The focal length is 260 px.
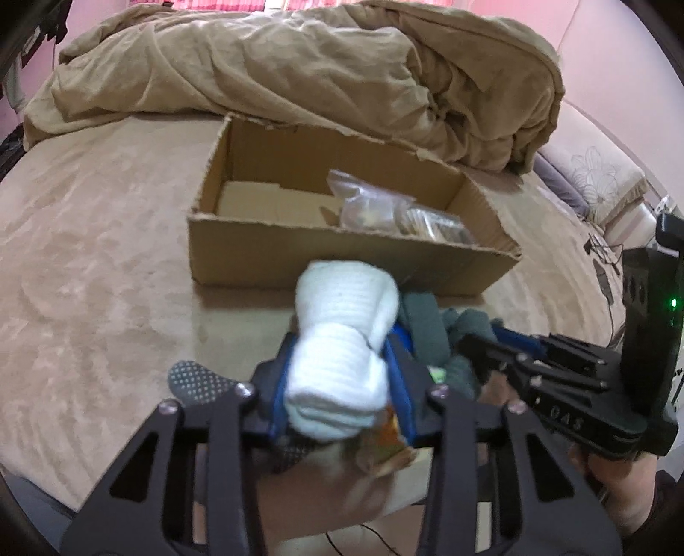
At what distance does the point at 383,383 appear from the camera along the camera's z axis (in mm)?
100

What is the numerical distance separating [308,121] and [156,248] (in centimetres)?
28.7

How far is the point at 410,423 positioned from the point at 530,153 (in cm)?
79.5

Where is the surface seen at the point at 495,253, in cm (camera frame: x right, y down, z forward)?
(11.6, -1.7, 17.1)

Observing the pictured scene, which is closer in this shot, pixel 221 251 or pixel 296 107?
pixel 221 251

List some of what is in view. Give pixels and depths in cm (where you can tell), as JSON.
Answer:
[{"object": "cardboard box", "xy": [333, 256], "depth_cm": 14.7}, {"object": "bed", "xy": [94, 273]}]

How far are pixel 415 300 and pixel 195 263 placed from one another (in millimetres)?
141

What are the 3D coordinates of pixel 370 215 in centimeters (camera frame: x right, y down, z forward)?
(2.1, -4.3, 18.2)

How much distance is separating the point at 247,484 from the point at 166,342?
0.12 metres

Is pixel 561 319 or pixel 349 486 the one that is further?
pixel 561 319

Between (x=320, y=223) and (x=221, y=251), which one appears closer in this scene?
(x=221, y=251)

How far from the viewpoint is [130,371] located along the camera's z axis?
0.11 meters

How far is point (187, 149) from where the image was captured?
0.841 ft

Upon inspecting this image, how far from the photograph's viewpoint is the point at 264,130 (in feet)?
0.61

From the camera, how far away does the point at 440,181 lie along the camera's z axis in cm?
25.7

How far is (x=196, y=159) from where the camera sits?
247 mm

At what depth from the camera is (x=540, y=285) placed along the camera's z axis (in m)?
0.30

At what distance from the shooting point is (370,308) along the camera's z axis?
0.12 metres
